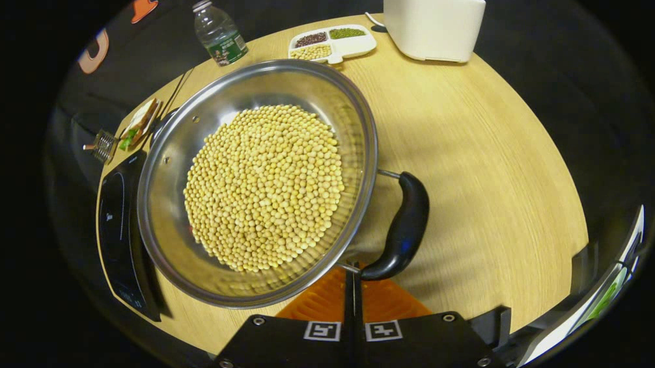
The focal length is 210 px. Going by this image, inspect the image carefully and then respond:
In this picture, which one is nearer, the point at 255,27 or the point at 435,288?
the point at 435,288

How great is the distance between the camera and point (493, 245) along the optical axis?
139 millimetres

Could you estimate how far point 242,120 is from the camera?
0.224 m

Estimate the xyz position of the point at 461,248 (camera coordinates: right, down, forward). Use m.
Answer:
(0.115, 0.067, 0.147)

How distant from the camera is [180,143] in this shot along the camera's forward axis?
8.33 inches

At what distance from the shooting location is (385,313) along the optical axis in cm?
7.9

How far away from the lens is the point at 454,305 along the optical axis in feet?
0.418

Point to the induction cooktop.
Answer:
[118, 238]

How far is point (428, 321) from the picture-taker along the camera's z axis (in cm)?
6.0

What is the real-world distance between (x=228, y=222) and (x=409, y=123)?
0.222m

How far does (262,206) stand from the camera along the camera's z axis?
186 mm

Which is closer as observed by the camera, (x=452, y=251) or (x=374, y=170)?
(x=374, y=170)

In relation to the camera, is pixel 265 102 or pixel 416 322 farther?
pixel 265 102

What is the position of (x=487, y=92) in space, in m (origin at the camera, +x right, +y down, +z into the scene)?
(0.223, -0.147, 0.204)

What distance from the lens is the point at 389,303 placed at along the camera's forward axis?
8.6 cm

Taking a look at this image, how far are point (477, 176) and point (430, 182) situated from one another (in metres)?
0.053

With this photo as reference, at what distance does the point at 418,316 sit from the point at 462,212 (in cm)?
12.7

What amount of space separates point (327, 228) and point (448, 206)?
11.1 cm
